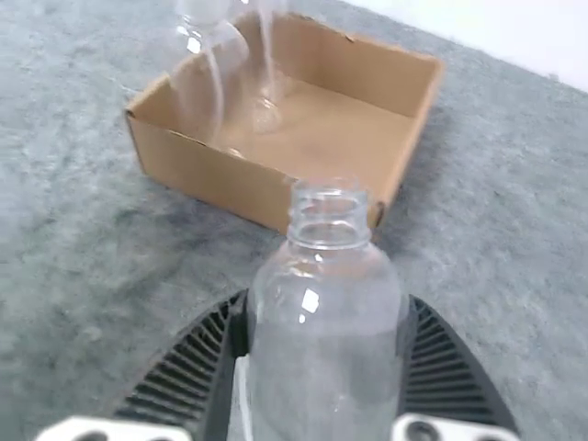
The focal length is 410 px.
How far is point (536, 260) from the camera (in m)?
0.256
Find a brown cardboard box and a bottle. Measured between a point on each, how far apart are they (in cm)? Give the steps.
Brown cardboard box: pixel (356, 110), depth ≈ 33.0 cm
Bottle: pixel (327, 305), depth ≈ 10.7 cm
Gap across the image ≈ 11.5 cm
Depth gap = 33.0 - 10.7 = 22.3 cm
Straight-line distance = √(gap across the image² + depth gap²) = √(11.5² + 22.3²) = 25.1 cm
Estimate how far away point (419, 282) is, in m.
0.241
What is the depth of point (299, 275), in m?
0.110
